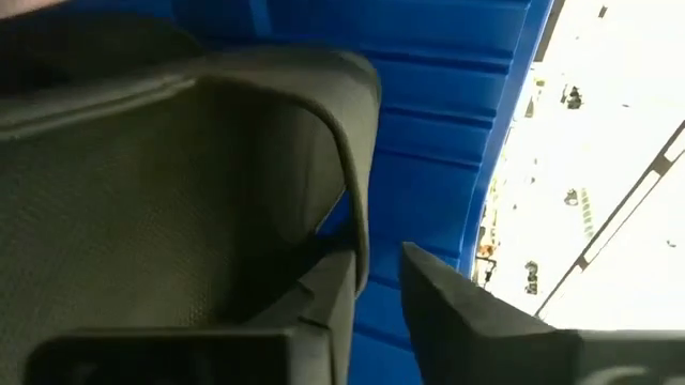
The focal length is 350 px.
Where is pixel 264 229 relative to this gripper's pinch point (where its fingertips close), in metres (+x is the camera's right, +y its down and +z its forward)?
(-0.042, -0.006, 0.026)

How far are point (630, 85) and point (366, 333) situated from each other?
4.413m

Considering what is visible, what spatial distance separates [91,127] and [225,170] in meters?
0.041

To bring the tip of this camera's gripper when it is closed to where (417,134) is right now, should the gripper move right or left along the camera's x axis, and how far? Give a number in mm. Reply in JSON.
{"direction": "right", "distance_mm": 31}

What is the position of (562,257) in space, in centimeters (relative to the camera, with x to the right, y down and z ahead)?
(227.1, 64.3, 360.2)

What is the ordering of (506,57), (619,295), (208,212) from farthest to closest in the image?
(619,295), (506,57), (208,212)

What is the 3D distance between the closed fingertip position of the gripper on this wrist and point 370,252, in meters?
0.118

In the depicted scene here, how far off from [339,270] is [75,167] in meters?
0.074

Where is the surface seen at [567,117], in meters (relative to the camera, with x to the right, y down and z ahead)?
(2.620, -0.931, 4.052)

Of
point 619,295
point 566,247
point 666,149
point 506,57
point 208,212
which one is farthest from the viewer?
point 566,247

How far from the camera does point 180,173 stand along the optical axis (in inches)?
4.40

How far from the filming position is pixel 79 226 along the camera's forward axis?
0.093 meters

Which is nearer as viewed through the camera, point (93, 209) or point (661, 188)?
point (93, 209)

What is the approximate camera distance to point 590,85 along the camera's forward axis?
12.538 feet

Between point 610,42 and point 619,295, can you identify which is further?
point 610,42

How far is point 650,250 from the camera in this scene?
9.074 feet

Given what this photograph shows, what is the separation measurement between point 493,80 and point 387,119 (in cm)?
5.9

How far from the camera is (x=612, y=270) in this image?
3010 mm

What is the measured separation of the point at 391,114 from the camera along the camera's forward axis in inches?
7.74

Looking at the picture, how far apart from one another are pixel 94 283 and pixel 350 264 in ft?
0.243

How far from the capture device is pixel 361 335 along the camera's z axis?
18.6cm

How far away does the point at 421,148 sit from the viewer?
0.671 feet

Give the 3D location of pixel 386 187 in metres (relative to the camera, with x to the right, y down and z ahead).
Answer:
(0.027, -0.006, 0.232)

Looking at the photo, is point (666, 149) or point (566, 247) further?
point (566, 247)

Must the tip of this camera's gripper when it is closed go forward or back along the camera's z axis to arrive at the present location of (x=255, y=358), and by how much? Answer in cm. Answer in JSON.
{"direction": "back", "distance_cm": 7.4}

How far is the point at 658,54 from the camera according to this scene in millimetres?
3145

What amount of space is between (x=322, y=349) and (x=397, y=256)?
0.621ft
